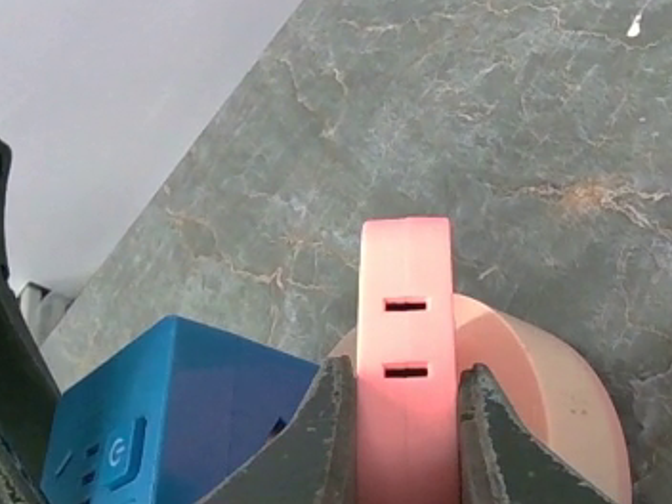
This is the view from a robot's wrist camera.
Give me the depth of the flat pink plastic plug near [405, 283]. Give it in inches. 5.6 inches
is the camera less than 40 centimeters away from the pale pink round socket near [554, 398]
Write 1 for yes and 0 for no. 1
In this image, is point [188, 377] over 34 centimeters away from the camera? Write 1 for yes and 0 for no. 0
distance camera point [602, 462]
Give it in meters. 0.173 meters
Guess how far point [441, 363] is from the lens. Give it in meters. 0.132 meters
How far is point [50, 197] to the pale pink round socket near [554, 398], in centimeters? 47.7 centimeters
